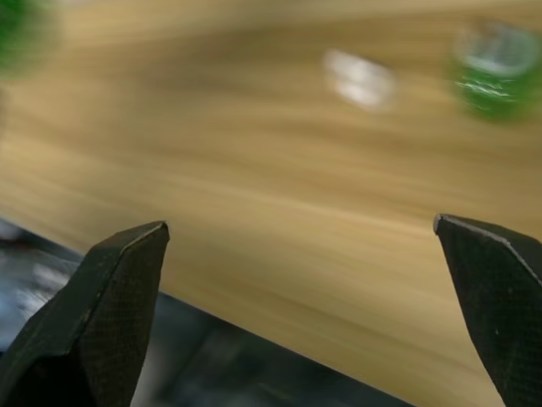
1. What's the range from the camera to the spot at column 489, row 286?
7.8 centimeters
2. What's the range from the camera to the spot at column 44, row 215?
40.2 centimeters
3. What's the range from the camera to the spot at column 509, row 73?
18.1 centimeters
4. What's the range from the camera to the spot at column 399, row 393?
21.6 centimeters
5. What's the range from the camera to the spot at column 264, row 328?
26.6 centimeters
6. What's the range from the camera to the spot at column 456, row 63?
22.1 centimeters
